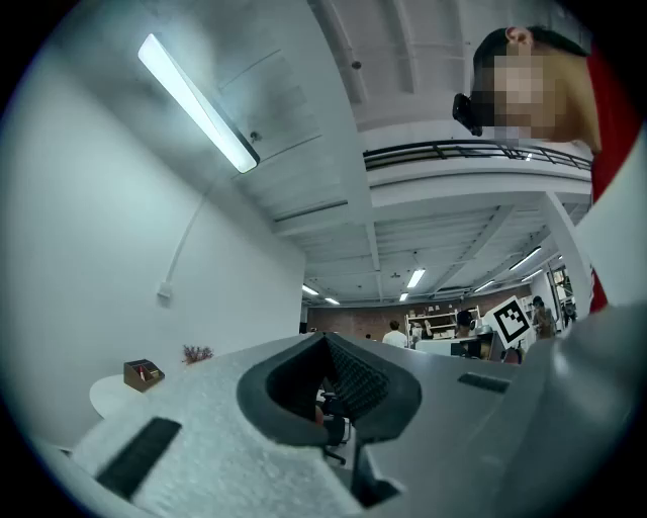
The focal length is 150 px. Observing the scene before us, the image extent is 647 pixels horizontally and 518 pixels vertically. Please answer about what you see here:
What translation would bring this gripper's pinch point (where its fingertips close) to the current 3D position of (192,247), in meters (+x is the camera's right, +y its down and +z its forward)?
(-1.076, -0.142, 0.915)

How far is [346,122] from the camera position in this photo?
779 mm

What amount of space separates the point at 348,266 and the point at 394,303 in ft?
8.518

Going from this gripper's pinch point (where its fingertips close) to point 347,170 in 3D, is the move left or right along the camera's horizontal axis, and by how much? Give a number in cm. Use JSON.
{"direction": "right", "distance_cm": 18.6}

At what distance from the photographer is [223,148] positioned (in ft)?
2.606

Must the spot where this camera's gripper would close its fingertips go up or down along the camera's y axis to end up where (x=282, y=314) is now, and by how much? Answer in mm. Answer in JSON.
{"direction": "down", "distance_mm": 747}

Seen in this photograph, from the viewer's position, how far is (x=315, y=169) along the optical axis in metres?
1.380

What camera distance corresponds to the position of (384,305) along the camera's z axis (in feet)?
15.854

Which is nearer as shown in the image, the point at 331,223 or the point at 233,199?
the point at 233,199

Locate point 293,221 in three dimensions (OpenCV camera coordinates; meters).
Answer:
(-0.402, -0.510, 2.040)

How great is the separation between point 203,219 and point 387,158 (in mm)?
2661

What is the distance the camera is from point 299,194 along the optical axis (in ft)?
5.554

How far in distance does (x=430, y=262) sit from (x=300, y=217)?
10.055 ft

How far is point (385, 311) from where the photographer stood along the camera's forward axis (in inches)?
192.01

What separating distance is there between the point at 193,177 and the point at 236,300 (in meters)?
1.235

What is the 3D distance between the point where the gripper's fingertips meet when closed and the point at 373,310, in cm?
549.2

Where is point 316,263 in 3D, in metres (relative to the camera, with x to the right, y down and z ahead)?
(-0.137, 0.124, 3.444)

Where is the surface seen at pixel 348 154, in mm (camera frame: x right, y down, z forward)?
(185, -761, 982)

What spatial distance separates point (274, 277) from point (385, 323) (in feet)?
14.254

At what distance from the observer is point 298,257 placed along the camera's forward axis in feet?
8.960

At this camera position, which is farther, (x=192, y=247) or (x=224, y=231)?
(x=224, y=231)

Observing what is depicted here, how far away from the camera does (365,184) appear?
1219 millimetres

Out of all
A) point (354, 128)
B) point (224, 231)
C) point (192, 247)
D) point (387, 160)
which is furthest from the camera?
point (387, 160)

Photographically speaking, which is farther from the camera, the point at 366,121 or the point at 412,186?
the point at 366,121

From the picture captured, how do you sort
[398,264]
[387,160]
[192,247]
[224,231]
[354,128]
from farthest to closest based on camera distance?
1. [398,264]
2. [387,160]
3. [224,231]
4. [192,247]
5. [354,128]

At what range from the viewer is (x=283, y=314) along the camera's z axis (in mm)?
2087

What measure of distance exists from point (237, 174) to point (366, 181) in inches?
52.94
